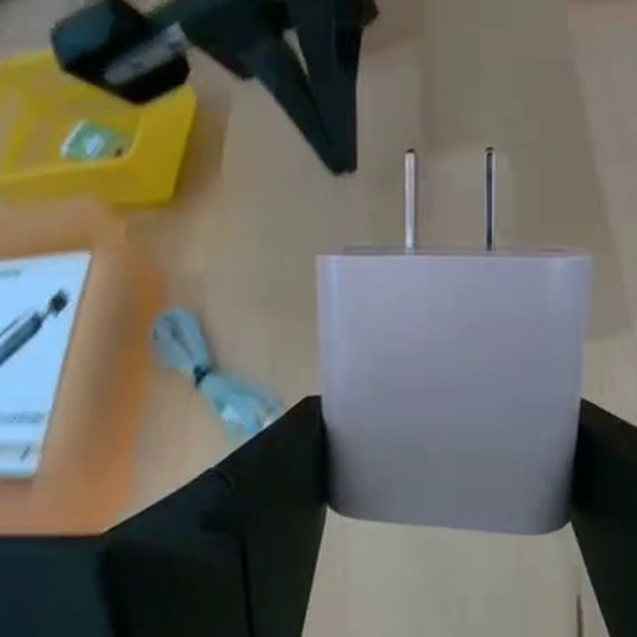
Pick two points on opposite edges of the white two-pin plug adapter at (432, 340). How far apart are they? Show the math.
Physical size ≈ 4.1 cm
Edge pixels: (318, 331), (582, 354)
Apparent size = √((582 - 318)² + (354 - 331)²) = 265 px
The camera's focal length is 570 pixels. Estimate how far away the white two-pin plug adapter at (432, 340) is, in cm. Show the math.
Depth = focal length · physical size / apparent size = 570 · 4.1 / 265 = 8.8 cm
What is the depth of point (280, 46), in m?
0.226
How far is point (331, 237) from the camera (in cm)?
33.8
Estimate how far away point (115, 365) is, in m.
0.313
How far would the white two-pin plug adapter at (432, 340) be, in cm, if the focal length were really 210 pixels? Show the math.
Depth = focal length · physical size / apparent size = 210 · 4.1 / 265 = 3.2 cm
